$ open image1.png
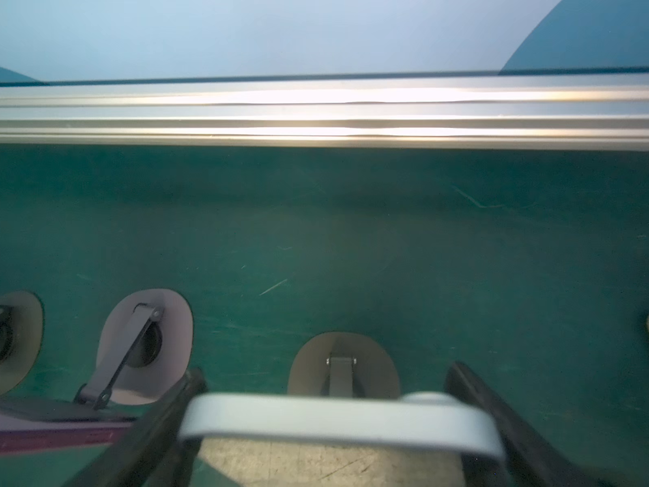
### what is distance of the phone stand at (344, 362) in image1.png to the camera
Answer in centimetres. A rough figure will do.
It's roughly 21 centimetres from the lens.

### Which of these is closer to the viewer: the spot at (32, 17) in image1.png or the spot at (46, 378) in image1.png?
Closer: the spot at (32, 17) in image1.png

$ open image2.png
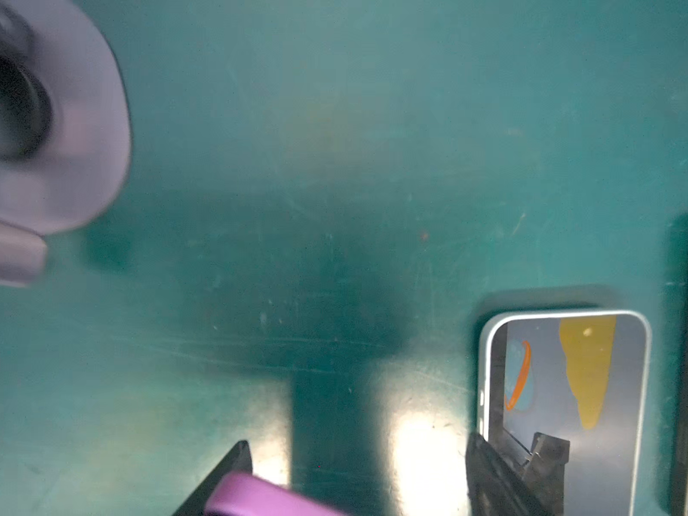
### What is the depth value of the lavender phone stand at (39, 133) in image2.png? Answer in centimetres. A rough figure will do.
11 centimetres from the camera.

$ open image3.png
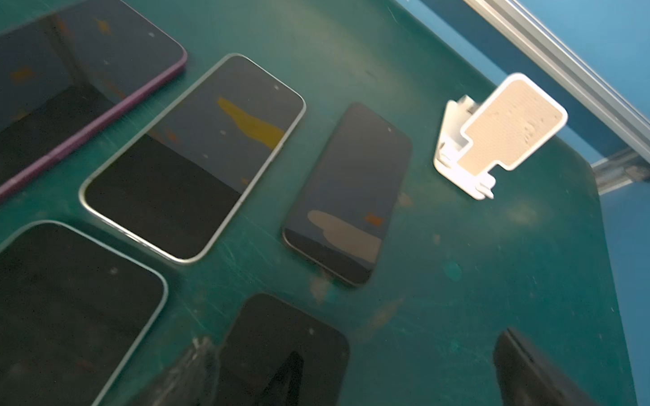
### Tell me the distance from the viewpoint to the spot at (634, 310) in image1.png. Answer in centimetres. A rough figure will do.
That's 20 centimetres.

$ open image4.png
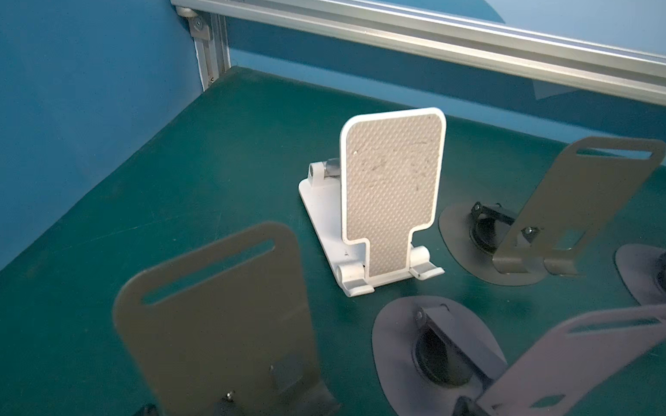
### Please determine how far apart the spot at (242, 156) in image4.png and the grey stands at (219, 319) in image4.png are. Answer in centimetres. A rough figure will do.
Roughly 21 centimetres in a straight line.

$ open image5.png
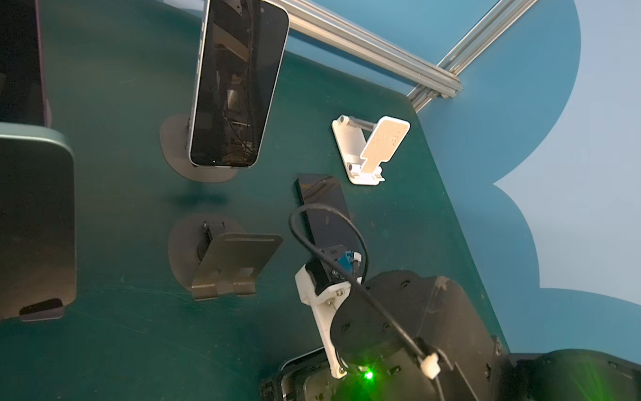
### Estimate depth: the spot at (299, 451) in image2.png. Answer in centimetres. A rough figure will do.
Close to 12 centimetres.

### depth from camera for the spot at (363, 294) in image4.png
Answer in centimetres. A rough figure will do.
20 centimetres from the camera.

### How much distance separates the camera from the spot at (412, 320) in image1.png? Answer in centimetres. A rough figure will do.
About 22 centimetres.

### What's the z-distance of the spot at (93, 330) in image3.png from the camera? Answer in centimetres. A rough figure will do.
About 15 centimetres.

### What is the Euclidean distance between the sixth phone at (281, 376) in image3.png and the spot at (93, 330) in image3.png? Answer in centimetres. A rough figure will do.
Around 9 centimetres.

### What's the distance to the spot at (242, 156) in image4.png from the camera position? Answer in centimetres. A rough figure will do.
The spot at (242, 156) in image4.png sits about 28 centimetres away.

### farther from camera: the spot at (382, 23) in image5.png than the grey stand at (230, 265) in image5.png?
Yes.

